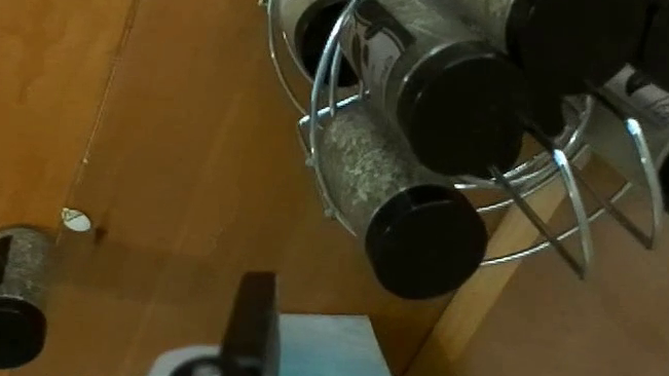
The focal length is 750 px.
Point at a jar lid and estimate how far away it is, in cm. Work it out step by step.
Position in the image: (426, 233)
Endpoints: (375, 275), (474, 209)
Size in the image = √((474 - 375)² + (275 - 209)²) = 119 px
Physical size ≈ 4.1 cm
Distance = focal length · physical size / size in the image = 750 · 4.1 / 119 = 25.8 cm
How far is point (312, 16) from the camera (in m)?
0.33
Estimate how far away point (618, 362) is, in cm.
43.9
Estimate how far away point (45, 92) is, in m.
0.43
